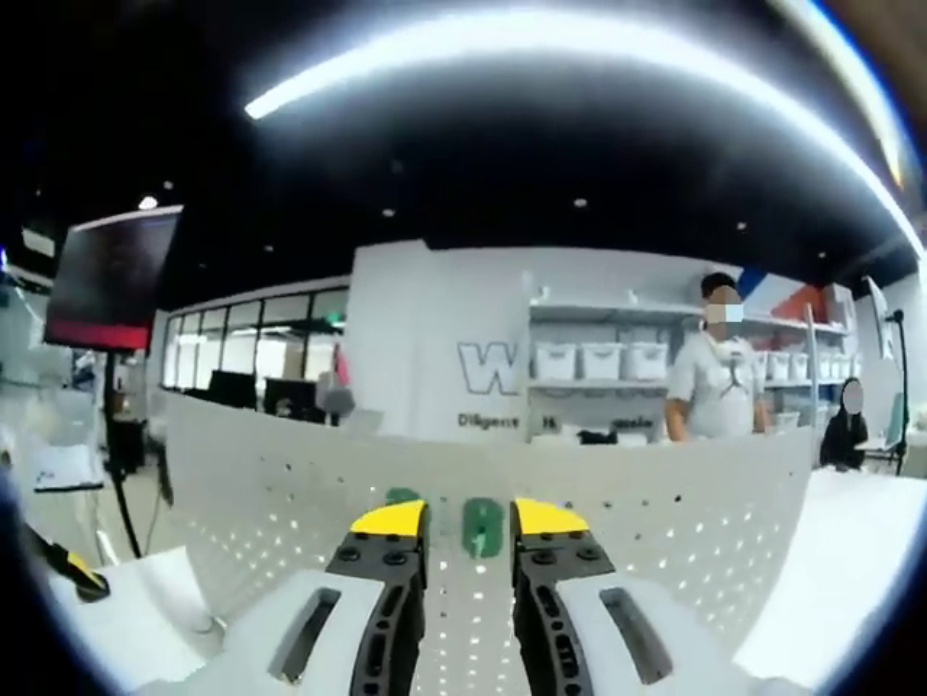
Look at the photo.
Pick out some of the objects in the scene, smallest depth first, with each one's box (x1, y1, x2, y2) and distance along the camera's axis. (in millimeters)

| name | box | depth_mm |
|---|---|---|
| green plastic part | [462, 499, 506, 560] | 174 |
| white storage bin | [623, 342, 668, 381] | 1852 |
| white storage bin | [581, 342, 623, 380] | 1974 |
| white storage bin | [534, 342, 576, 380] | 2029 |
| white shelf | [530, 302, 847, 336] | 2094 |
| black computer monitor | [207, 370, 256, 409] | 2338 |
| black computer monitor | [264, 378, 324, 423] | 3075 |

